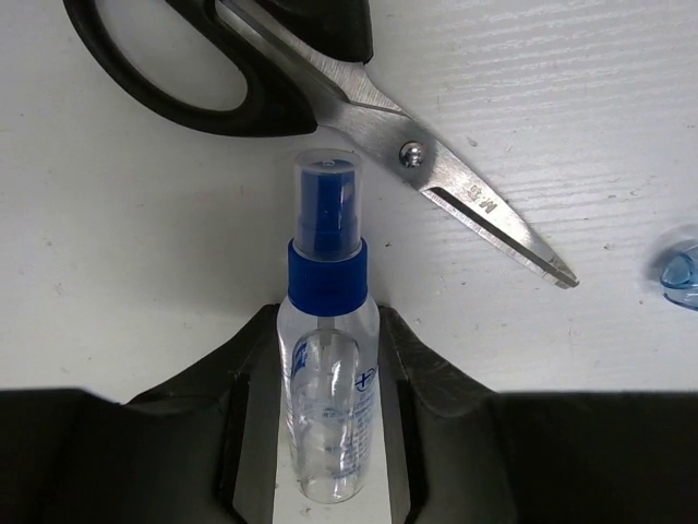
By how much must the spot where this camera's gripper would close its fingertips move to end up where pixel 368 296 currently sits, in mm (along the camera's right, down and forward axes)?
(11, -8, -25)

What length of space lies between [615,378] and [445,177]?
111 millimetres

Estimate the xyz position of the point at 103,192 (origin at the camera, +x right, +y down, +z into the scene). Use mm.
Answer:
(-75, -23, 128)

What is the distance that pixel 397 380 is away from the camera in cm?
9.8

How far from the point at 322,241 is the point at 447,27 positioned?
0.06 metres

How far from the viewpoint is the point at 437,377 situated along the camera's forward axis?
3.33 inches

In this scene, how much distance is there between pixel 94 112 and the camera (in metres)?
0.11

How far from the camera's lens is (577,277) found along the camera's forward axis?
5.43 inches

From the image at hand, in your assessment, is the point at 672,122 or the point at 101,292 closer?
the point at 672,122

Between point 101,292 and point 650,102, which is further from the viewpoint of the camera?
point 101,292

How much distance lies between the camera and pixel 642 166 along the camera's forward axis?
4.60 inches

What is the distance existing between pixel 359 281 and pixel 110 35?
3.39 inches

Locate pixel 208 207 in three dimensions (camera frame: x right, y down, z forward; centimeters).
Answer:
(-4.3, -1.8, 12.9)

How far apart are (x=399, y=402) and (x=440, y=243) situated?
5.9 cm

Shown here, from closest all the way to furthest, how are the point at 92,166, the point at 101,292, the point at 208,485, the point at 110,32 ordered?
the point at 208,485
the point at 110,32
the point at 92,166
the point at 101,292

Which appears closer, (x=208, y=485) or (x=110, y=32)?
(x=208, y=485)

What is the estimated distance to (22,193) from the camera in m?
0.13

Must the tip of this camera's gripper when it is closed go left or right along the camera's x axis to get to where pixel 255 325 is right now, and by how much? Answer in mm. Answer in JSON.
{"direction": "left", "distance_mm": 21}

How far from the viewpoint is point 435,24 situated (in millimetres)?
100

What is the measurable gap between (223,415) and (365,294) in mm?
59

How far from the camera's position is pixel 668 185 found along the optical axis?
0.391ft

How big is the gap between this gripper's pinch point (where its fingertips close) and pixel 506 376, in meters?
0.07

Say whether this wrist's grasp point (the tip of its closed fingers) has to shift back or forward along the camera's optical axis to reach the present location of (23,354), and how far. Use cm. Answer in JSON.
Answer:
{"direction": "forward", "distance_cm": 1.9}

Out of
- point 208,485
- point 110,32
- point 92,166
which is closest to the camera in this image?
point 208,485

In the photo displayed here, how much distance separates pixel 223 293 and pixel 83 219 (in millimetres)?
49

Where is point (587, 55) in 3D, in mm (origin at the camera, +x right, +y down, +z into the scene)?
(57, -51, 102)

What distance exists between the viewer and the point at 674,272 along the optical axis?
0.13m
